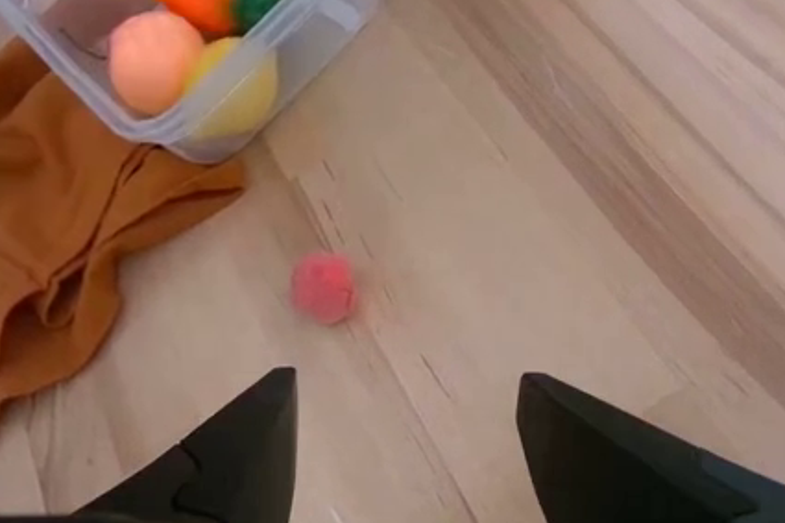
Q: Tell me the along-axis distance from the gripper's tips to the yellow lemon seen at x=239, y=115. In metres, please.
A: About 0.209 metres.
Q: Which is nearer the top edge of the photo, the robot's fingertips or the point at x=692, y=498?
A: The robot's fingertips.
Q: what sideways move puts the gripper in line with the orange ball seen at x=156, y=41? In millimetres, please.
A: Left 105 millimetres.
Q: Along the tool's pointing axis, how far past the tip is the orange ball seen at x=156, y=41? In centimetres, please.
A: About 23.2 centimetres.
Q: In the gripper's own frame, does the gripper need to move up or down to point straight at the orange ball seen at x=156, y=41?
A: Up.
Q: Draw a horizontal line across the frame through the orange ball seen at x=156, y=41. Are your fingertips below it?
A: Yes.
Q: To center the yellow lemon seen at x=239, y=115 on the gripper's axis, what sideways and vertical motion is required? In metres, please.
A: Left 0.061 metres, then up 0.035 metres.
